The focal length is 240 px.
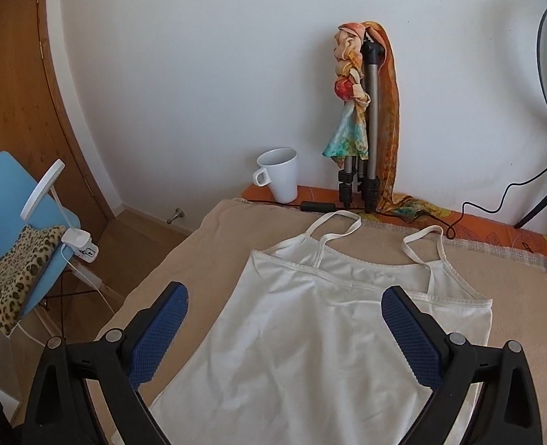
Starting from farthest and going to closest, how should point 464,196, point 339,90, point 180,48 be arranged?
point 180,48 > point 464,196 > point 339,90

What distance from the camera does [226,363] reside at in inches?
9.78

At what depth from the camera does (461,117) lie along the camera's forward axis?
0.27m

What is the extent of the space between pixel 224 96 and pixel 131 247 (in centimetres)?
96.5

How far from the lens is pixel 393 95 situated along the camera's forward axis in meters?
0.29

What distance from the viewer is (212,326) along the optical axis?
0.30 metres

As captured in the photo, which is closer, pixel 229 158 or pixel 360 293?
pixel 360 293

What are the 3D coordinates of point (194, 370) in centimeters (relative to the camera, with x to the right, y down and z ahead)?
(-9.7, 17.9, 24.2)

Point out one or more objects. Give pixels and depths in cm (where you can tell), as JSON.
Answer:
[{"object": "white mug", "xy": [278, 174], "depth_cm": 45.7}, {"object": "leopard cloth", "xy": [18, 260]}, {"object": "colourful scarf", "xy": [362, 128], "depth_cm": 32.6}]

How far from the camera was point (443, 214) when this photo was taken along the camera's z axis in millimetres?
378

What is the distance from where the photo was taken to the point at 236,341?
26.9cm

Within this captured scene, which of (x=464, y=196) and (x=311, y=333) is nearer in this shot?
(x=311, y=333)

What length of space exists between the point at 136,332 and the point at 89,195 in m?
1.58

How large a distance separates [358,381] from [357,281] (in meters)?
0.14

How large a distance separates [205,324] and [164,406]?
13.5 cm

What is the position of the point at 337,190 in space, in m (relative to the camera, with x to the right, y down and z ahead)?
(0.139, -0.070, 0.508)

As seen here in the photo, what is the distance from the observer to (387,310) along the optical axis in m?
0.10

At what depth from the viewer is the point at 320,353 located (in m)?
0.24
